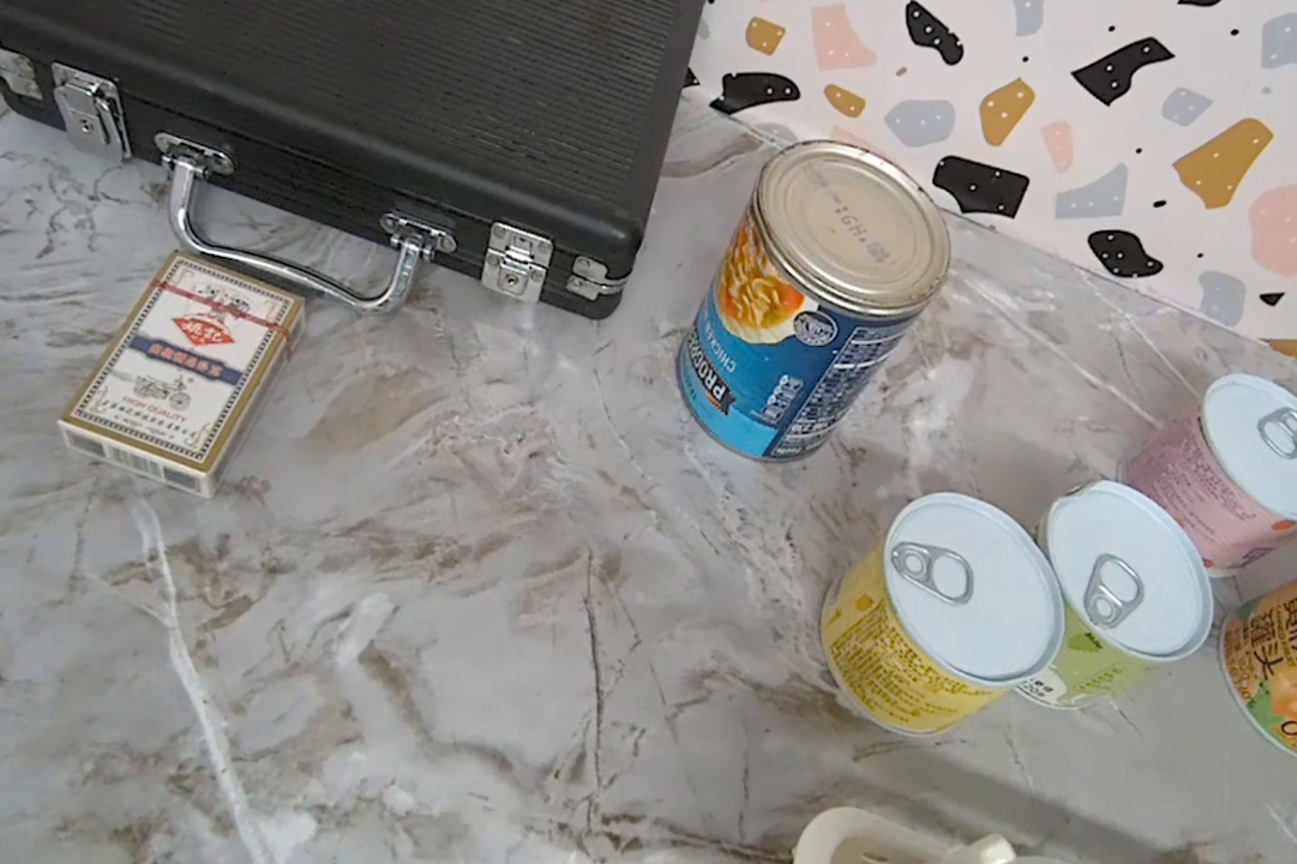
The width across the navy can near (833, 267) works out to 8cm.
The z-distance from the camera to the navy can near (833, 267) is 37cm.
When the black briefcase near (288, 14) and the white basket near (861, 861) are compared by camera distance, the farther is the black briefcase.
